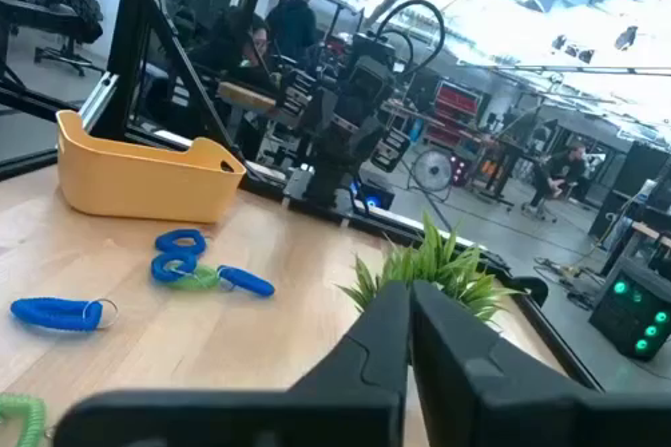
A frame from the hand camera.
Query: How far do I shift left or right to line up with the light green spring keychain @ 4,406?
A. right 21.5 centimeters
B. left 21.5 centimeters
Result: B.
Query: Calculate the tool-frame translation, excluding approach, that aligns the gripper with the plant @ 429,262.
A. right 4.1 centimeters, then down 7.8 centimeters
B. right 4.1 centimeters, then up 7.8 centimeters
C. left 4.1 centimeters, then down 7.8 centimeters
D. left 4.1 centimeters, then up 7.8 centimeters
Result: A.
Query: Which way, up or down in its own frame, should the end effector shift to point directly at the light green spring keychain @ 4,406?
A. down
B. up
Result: A.
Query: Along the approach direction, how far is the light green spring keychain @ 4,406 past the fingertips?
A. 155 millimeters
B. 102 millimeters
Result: B.
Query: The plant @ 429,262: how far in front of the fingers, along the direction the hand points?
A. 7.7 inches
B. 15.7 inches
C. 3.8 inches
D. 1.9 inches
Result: A.
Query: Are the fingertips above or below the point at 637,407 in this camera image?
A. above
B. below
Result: A.
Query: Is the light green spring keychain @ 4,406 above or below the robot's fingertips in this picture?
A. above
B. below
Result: B.
